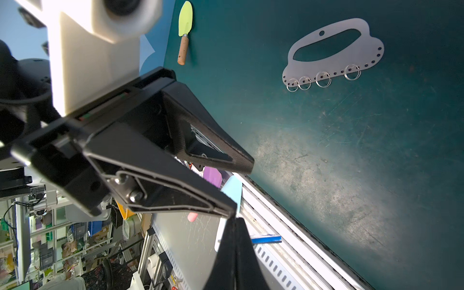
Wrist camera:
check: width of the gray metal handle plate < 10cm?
yes
